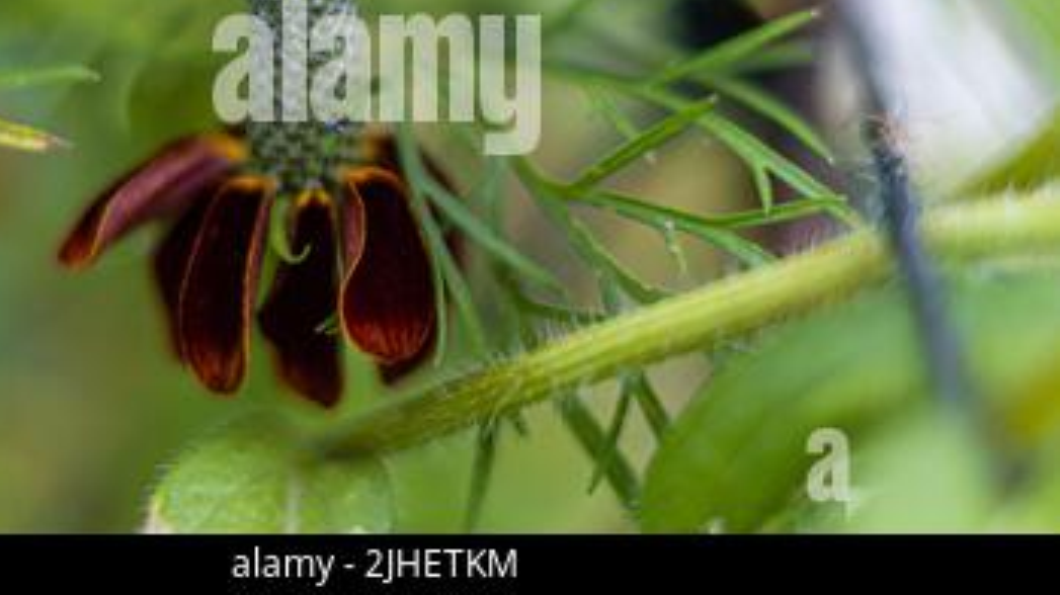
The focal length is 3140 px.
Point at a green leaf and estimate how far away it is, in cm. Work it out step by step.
Pixel: (268, 487)
Opposite edges: (156, 487), (390, 490)
Apparent span = sqrt((390 - 156)^2 + (490 - 487)^2) = 234 px
Actual span ≈ 2.1 cm
Depth = focal length * actual span / apparent span = 3140 * 2.1 / 234 = 28.2 cm
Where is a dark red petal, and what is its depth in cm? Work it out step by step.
Pixel: (308, 305)
Opposite edges: (308, 195), (308, 399)
Apparent span = 399 - 195 = 204 px
Actual span ≈ 1.9 cm
Depth = focal length * actual span / apparent span = 3140 * 1.9 / 204 = 29.2 cm
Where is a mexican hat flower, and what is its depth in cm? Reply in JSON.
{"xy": [283, 183], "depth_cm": 30.1}
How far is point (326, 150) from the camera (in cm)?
30.3
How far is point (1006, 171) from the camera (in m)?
0.28
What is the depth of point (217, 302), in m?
0.29
